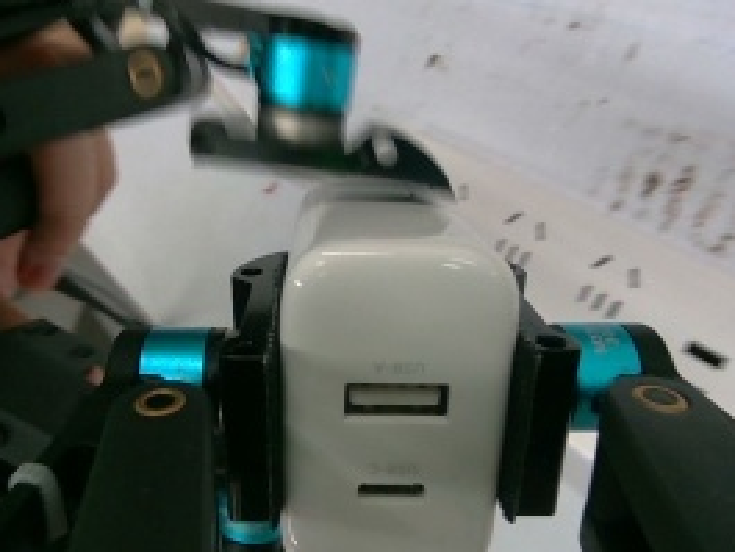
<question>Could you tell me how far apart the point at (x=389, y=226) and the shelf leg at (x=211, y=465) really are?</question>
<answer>Can't see any shelf leg</answer>
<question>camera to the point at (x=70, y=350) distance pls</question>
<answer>Approx. 12.6 cm</answer>
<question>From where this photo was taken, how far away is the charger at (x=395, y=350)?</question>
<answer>Approx. 8.0 cm</answer>
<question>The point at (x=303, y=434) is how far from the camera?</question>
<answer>Approx. 8.3 cm</answer>
